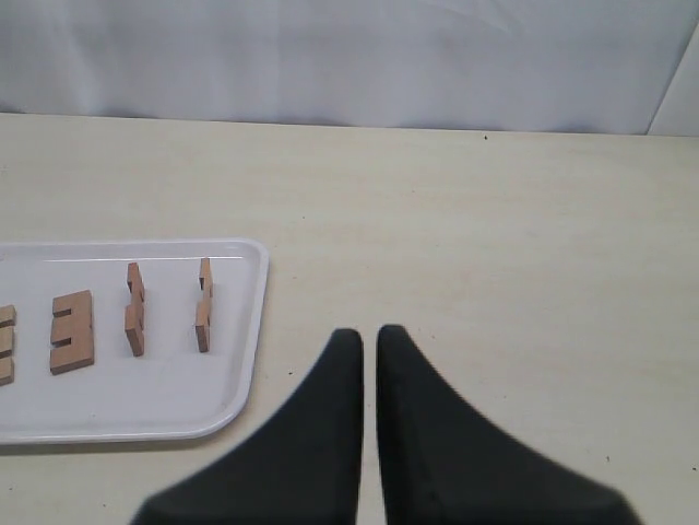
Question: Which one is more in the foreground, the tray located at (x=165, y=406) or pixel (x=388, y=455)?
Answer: Pixel (x=388, y=455), by the look of it.

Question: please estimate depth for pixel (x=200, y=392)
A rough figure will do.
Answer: 35cm or so.

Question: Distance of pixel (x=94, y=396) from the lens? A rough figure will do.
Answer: Roughly 34cm.

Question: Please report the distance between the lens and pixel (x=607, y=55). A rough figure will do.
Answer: I'd say 66cm.

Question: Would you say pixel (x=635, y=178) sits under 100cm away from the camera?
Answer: yes

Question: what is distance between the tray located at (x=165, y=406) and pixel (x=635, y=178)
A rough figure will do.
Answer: Best guess: 55cm.

